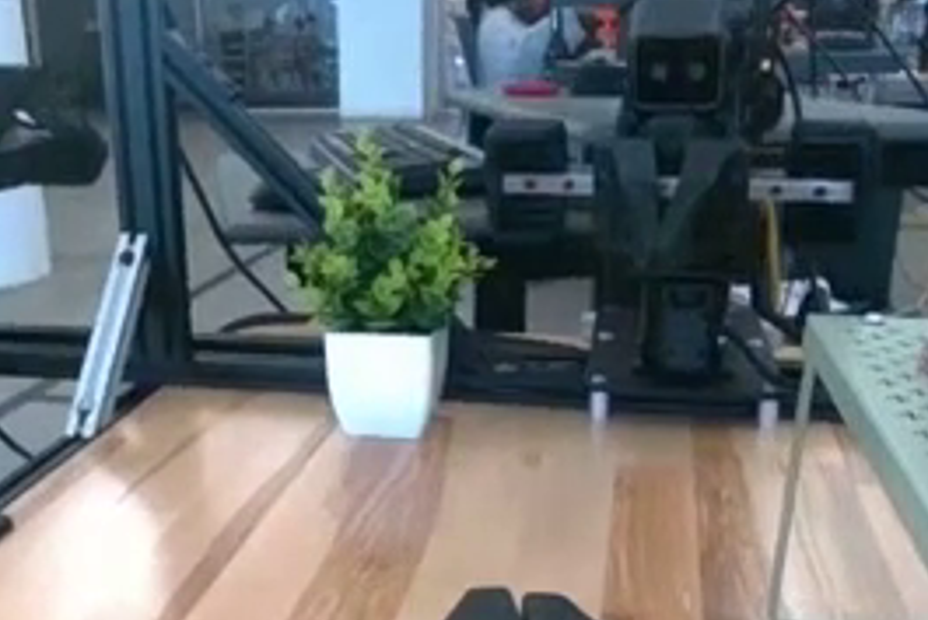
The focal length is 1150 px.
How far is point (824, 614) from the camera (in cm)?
49.2
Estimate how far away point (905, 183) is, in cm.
112.0
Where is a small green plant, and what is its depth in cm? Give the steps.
Pixel: (383, 274)
Edge pixels: (322, 222), (473, 277)
Apparent span = √((473 − 322)² + (277 − 222)²) = 161 px
Actual span ≈ 9.4 cm
Depth = focal length × actual span ÷ apparent span = 1150 × 9.4 ÷ 161 = 67.1 cm
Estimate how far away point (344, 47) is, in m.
4.053
